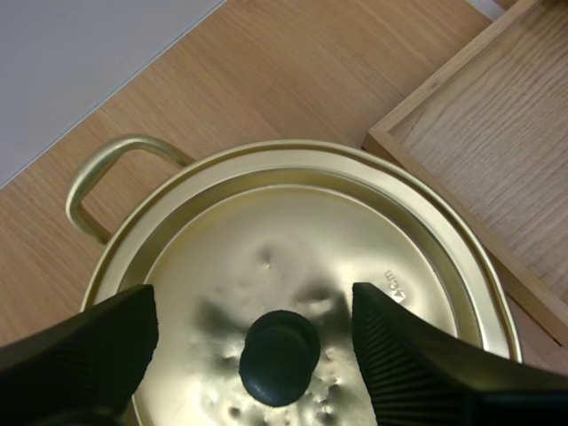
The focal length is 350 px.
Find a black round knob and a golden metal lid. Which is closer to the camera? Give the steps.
Black round knob: at (280, 358), depth: about 10.6 cm
Golden metal lid: at (293, 234), depth: about 14.2 cm
Compare the depths: 10.6 < 14.2
Closer: black round knob
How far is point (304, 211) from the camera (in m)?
0.144
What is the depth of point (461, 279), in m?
0.133
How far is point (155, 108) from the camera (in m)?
0.237
